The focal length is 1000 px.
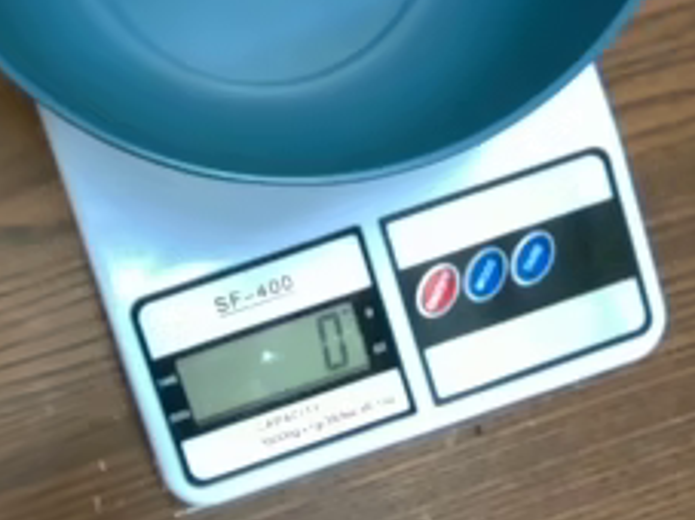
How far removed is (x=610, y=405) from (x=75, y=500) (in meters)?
0.16

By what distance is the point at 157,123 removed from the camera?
9.21 inches

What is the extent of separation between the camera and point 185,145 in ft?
0.72

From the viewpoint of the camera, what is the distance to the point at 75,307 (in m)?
0.28

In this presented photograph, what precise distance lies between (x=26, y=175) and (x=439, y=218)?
120 millimetres

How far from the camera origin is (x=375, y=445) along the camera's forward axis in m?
0.28

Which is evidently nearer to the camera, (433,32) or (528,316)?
(433,32)

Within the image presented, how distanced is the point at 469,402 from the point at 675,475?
7.3 cm

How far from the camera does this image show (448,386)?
0.941 feet

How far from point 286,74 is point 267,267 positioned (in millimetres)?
51

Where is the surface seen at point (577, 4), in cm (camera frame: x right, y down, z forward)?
(4.8, -5.4, 23.1)

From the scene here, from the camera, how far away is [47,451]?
10.94 inches

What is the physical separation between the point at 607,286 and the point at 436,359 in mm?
53

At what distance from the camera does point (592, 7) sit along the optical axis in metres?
0.23

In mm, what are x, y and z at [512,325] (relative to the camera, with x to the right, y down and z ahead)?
(45, 19, 291)

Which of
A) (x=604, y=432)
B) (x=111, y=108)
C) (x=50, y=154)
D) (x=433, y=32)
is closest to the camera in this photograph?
(x=111, y=108)

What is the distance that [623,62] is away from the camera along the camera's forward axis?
325 millimetres

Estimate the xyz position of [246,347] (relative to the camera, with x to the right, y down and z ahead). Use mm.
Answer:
(-28, 24, 274)

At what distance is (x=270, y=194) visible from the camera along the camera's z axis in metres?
0.28

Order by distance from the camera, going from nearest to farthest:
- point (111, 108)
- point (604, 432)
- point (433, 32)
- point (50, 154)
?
point (111, 108) < point (433, 32) < point (50, 154) < point (604, 432)

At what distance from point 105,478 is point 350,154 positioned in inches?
4.87

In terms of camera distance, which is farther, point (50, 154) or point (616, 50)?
point (616, 50)

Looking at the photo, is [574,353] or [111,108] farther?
[574,353]
